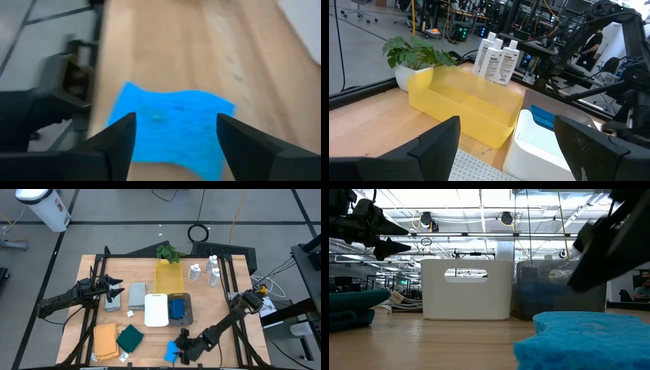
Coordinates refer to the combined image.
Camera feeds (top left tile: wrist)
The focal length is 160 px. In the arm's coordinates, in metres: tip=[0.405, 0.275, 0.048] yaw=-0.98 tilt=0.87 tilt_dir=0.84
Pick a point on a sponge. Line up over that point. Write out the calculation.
Sponge: pixel (170, 140)
Going straight down, the gripper lands at: (186, 133)
Offset right in the image ≈ -0.014 m
Offset up in the image ≈ -0.006 m
Image right, in the arm's axes = (cos(yaw), sin(yaw)) = (cos(-0.98), sin(-0.98)) = (0.557, -0.830)
Image up, in the arm's axes = (-sin(yaw), cos(yaw)) = (0.830, 0.557)
Move = offset right × image right + offset up × image up = -0.014 × (0.557, -0.830) + (-0.006) × (0.830, 0.557) = (-0.013, 0.008) m
Goal = tip + move = (0.405, 0.275) + (-0.013, 0.008) = (0.392, 0.283) m
Distance to move = √((-0.013)² + 0.008²) = 0.015 m
Already lined up (within 0.02 m)? 0.015 < 0.02, so yes
